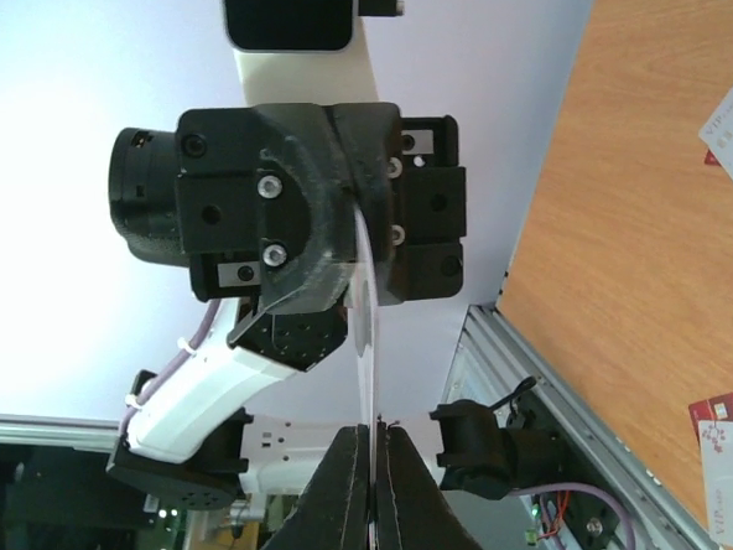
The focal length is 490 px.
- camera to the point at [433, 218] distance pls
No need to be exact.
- 182 millimeters
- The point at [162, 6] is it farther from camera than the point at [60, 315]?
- No
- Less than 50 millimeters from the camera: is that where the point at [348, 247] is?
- No
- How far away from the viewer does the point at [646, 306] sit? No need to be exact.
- 443 millimeters
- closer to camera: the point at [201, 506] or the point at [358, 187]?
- The point at [358, 187]
